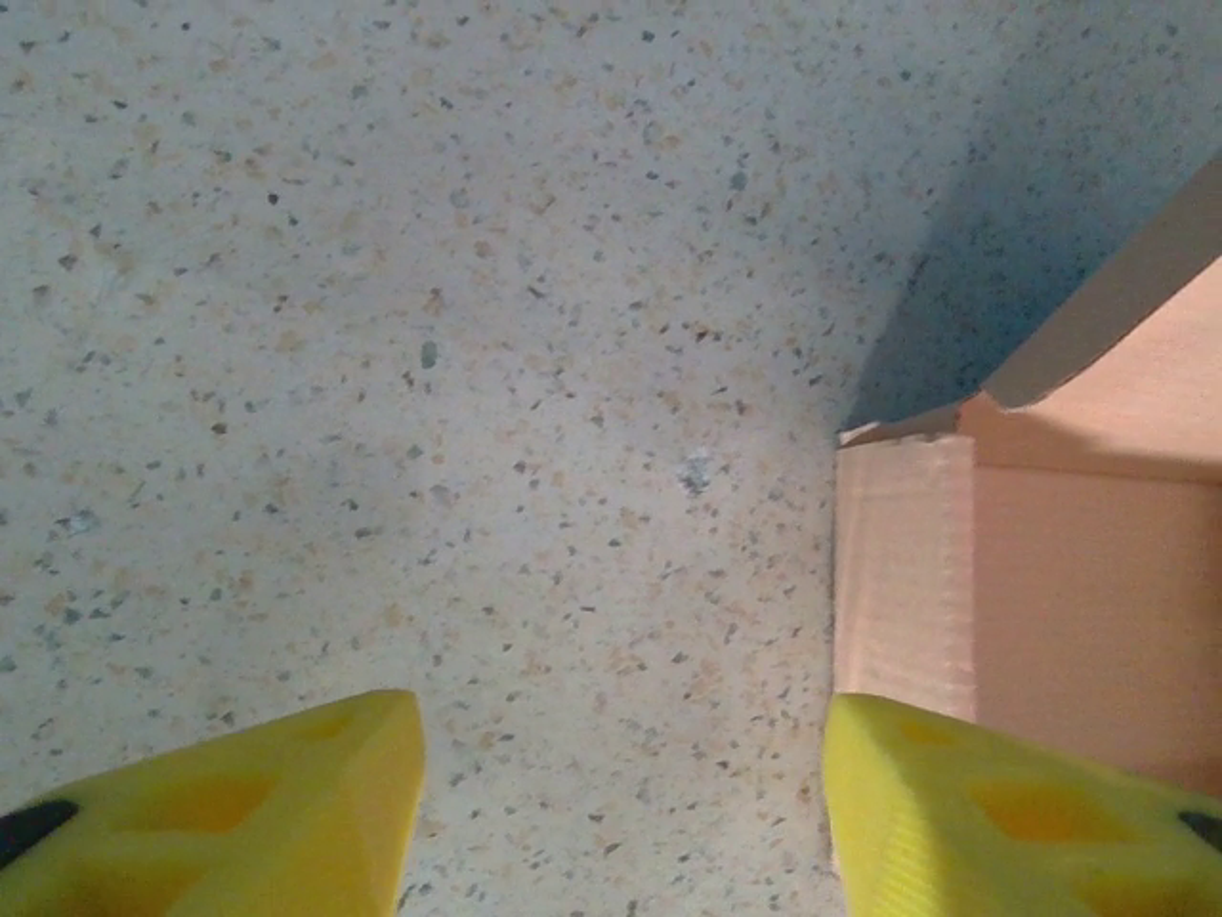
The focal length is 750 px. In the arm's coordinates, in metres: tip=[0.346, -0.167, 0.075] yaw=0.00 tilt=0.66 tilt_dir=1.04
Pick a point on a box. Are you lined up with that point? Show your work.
Box: pixel (1070, 593)
Where the gripper would land if it went straight down: (507, 649)
Offset right in the picture ≈ 0.157 m
Offset up in the picture ≈ 0.007 m
Picture right, in the arm's axes = (cos(yaw), sin(yaw)) = (cos(0.00), sin(0.00)) = (1.000, 0.000)
Picture up, in the arm's axes = (-sin(yaw), cos(yaw)) = (0.000, 1.000)
Move = offset right × picture right + offset up × picture up = 0.157 × (1.000, 0.000) + 0.007 × (0.000, 1.000) = (0.157, 0.007) m
Goal = tip + move = (0.346, -0.167) + (0.157, 0.007) = (0.503, -0.160) m
Distance to move = √(0.157² + 0.007²) = 0.157 m
Lined up (within 0.02 m)? 0.157 ≥ 0.02, so no
